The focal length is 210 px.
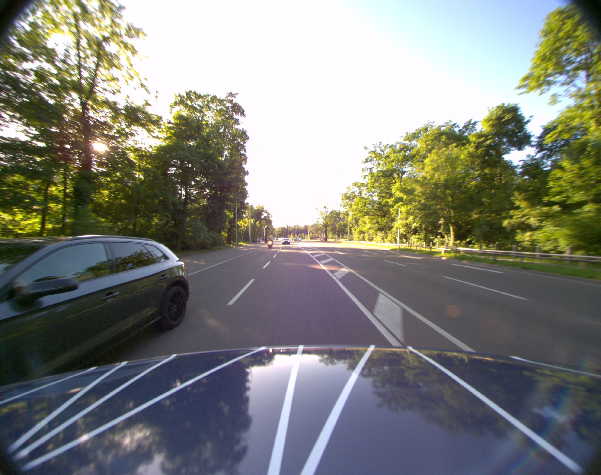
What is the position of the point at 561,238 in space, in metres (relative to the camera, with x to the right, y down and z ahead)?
(14.53, -0.09, 11.78)

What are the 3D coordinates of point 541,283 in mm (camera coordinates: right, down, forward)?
(8074, 1468, 7118)

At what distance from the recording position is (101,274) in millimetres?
2684

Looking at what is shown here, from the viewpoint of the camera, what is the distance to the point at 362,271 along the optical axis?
32.0ft

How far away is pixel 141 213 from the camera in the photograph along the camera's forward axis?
20360mm

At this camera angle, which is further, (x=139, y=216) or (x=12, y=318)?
(x=139, y=216)

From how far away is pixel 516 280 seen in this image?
24.7 ft

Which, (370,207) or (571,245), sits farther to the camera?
(370,207)

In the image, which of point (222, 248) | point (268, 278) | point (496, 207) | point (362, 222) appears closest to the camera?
point (268, 278)

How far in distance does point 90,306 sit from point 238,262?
12.5 meters

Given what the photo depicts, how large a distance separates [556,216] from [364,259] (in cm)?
1276

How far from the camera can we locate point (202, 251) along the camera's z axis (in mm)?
24503

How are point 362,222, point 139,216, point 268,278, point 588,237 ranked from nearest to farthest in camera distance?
point 268,278 → point 588,237 → point 139,216 → point 362,222

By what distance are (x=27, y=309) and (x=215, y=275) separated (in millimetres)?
8152

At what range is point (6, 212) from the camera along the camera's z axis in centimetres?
1185

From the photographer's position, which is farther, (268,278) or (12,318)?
(268,278)

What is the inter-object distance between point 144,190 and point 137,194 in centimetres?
209

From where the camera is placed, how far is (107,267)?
2768 mm

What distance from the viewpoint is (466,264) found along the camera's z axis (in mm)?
11784

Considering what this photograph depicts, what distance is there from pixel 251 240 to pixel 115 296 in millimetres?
50198

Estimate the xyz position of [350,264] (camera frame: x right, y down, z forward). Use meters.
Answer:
(2.87, 1.41, 12.38)

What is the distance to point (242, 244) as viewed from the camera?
43.4 meters

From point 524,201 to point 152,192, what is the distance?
3041 cm
